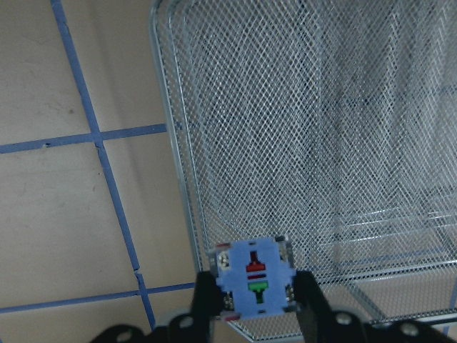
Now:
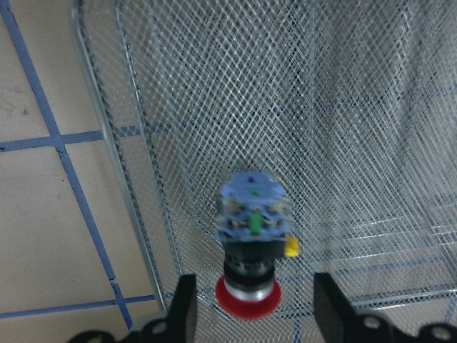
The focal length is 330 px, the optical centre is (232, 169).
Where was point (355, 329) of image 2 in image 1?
on the gripper
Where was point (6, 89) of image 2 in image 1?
[56, 91]
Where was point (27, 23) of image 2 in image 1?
[79, 35]
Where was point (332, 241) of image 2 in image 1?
[341, 226]
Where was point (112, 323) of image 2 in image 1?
[135, 315]
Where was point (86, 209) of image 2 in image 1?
[117, 200]
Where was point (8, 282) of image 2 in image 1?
[40, 272]
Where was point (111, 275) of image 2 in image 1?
[135, 265]
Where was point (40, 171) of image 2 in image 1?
[79, 164]
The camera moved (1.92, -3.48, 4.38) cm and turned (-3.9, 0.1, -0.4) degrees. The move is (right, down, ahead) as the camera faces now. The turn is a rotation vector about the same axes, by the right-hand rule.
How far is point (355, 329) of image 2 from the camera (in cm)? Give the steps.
Match in image 1: it moves with the camera, so can't triangulate
Estimated depth ≈ 10.7 cm
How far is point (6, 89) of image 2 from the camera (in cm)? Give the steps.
Match in image 1: (56, 91)
Lens distortion: small
Corrected for the turn = (56, 91) rotated by (3.9, -0.1, 0.4) degrees = (53, 66)
Disparity in x = 53 - 6 = 47 px
Pixels from centre = 53 - 232 = -179 px
Depth = (focal length * move right - pixels from centre * move ahead) / disparity = (330 * 1.92 - (-179) * 4.38) / 47 = (633.6 - (-784.02)) / 47 = 1417.62 / 47 = 30.2 cm
